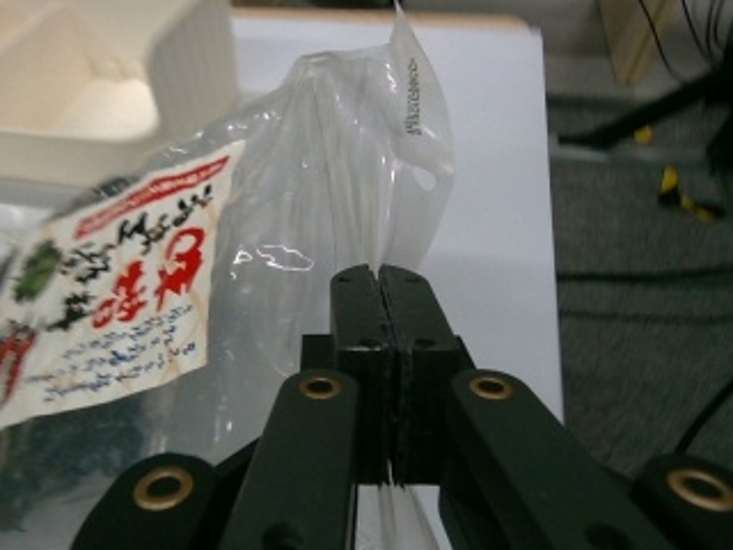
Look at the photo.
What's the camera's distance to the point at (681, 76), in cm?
134.7 cm
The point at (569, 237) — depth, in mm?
1111 mm
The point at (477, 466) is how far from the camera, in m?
0.063 m
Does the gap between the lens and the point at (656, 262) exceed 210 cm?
no
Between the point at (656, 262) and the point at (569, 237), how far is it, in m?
0.174 m
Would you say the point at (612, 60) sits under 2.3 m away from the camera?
yes
